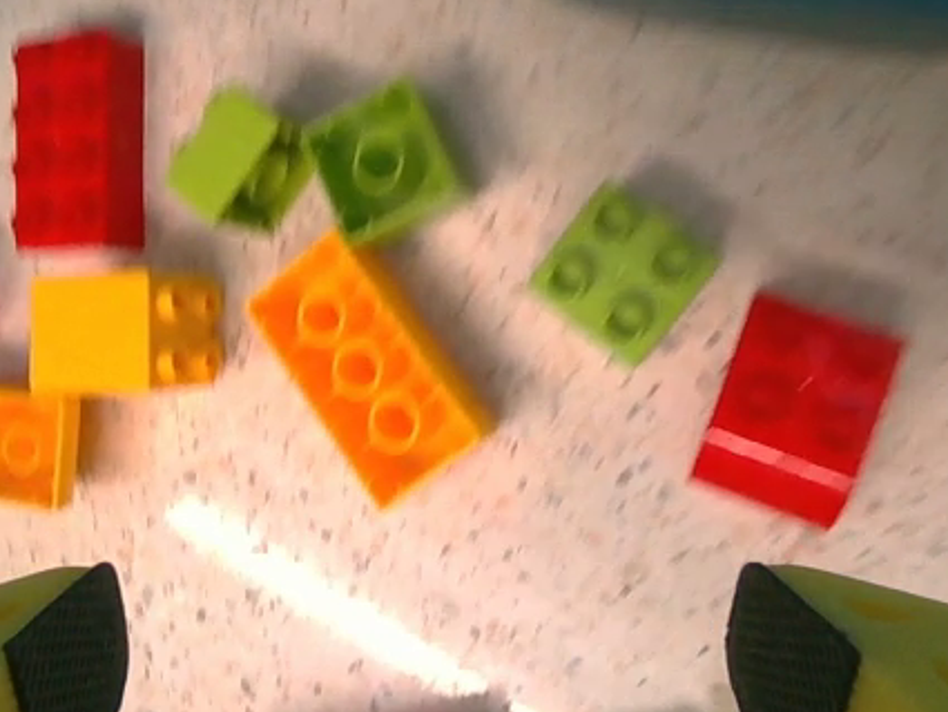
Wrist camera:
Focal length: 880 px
(1) Suppose the picture is reflected across a vertical line. Would the long red brick at (79, 139) then sit to the left or right of the long orange brick at (366, 367)?
Solution: right
(2) Scanning upward from the bottom edge of the image, which of the long red brick at (79, 139) or the long orange brick at (366, 367) do you hit first?
Solution: the long orange brick
(3) From the camera's view, does putting your hand on the right side of the long orange brick at (366, 367) and pushing move the long orange brick at (366, 367) toward the square green brick at (623, 271)?
Solution: no
(4) Were this image turned on its side counterclockwise, would the square green brick at (623, 271) be shown above or below the square red brick at (801, 405)?
Solution: below
(5) If a gradient fades the image to black at its top edge, which of the square green brick at (623, 271) or the long red brick at (79, 139) would be dimmed more?
Solution: the long red brick
(6) If someone who confuses left with right were asked to point at the object on the left here, which would they point at, the long red brick at (79, 139) or the square red brick at (801, 405)?
Solution: the square red brick
